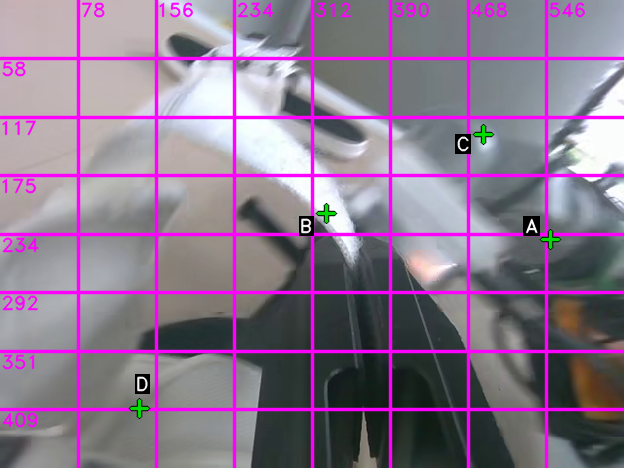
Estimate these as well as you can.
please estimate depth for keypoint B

8.0 cm

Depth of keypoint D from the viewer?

14.0 cm

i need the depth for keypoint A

23.5 cm

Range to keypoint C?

21.5 cm

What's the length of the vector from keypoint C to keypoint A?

8.1 cm

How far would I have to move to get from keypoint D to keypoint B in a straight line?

11.4 cm

